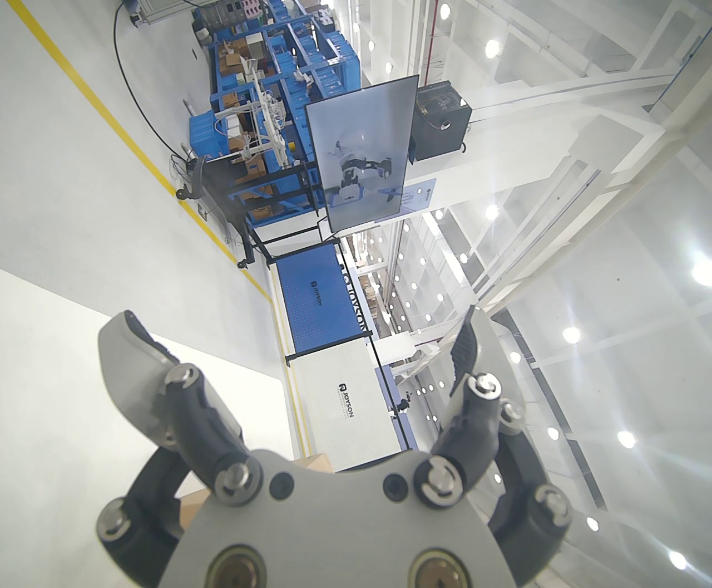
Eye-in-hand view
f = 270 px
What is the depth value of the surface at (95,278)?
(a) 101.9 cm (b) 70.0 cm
a

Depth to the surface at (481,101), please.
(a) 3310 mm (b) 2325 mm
a

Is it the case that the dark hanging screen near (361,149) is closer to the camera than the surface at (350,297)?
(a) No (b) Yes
b

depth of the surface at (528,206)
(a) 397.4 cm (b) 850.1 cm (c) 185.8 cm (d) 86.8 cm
a

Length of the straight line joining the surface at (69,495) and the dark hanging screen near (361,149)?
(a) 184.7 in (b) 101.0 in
b

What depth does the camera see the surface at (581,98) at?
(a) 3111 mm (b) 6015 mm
a

